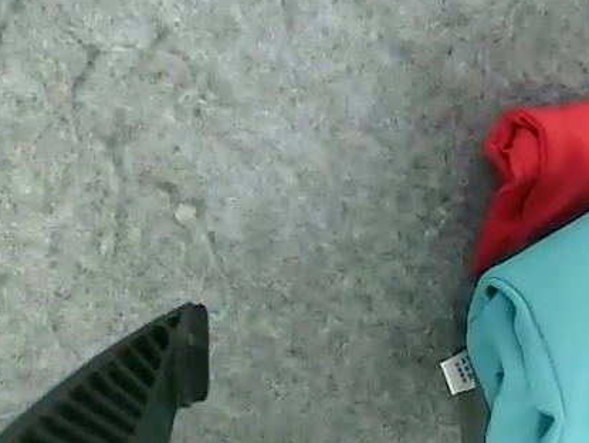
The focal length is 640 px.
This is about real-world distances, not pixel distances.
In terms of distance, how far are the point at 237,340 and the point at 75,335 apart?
6.8 centimetres

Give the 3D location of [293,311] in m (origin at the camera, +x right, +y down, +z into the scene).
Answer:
(-0.001, 0.039, 0.277)

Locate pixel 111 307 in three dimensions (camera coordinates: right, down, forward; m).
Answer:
(-0.076, 0.036, 0.262)

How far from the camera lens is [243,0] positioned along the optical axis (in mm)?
253

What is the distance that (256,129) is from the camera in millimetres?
262

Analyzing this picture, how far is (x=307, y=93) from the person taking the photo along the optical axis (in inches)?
10.37

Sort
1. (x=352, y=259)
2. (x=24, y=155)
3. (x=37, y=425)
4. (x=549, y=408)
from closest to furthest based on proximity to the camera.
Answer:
(x=37, y=425) < (x=549, y=408) < (x=24, y=155) < (x=352, y=259)

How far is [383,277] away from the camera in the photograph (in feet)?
0.93

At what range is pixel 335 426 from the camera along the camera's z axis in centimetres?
29.0

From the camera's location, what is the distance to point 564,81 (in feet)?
0.93

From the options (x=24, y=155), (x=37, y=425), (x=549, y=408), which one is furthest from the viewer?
(x=24, y=155)

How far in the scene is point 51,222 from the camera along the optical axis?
0.25 metres

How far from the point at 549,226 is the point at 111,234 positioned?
6.87 inches

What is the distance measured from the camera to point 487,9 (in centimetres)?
27.2

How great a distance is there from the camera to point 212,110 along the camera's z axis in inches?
10.14

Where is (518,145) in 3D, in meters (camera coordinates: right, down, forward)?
(0.086, -0.029, 0.253)

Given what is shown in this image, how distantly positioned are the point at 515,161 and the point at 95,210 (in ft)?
0.55

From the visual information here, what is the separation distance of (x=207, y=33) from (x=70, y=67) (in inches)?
2.18

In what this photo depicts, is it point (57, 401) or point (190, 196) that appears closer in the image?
point (57, 401)

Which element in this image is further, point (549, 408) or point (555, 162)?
point (555, 162)

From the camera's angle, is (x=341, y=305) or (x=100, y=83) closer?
(x=100, y=83)

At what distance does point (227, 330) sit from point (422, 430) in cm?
10.3

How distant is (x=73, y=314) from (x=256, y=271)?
3.07 inches
